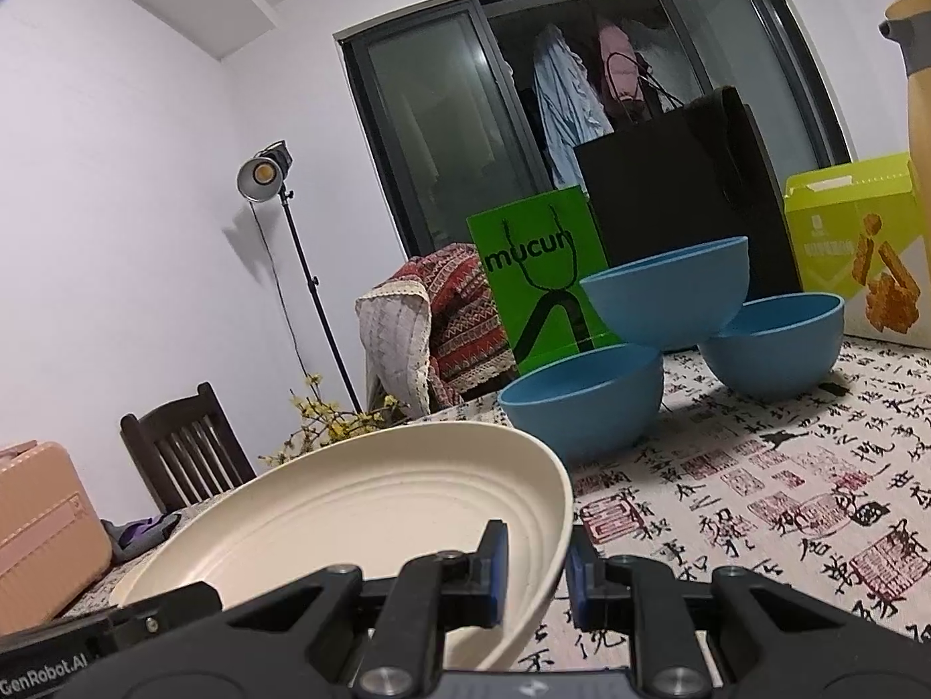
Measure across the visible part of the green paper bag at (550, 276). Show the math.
Real span ≈ 16.7 cm
Edge pixels: (493, 295), (605, 259)
Span in pixels = √((605 - 493)² + (295 - 259)²) = 118 px
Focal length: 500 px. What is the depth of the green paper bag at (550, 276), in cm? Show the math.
Depth = focal length × real span / span in pixels = 500 × 16.7 / 118 = 70.8 cm
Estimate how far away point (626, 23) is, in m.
2.324
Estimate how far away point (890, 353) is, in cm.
40.7
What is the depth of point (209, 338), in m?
1.356
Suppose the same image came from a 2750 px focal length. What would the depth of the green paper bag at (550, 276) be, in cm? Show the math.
Depth = focal length × real span / span in pixels = 2750 × 16.7 / 118 = 389.2 cm
